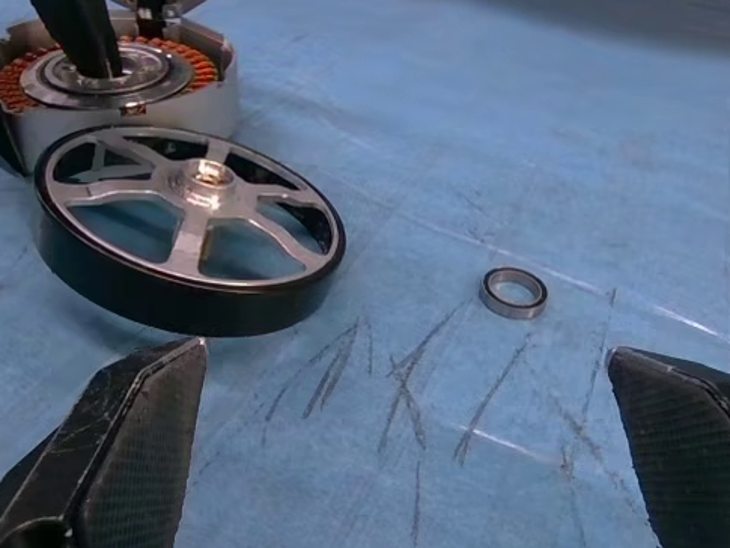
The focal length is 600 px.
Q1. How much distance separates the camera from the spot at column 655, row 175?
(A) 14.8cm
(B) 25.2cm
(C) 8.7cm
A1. (B) 25.2cm

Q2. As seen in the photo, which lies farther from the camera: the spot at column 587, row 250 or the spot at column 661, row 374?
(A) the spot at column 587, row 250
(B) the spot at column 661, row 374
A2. (A) the spot at column 587, row 250

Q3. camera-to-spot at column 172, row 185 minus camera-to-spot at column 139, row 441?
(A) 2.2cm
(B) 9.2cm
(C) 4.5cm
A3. (B) 9.2cm

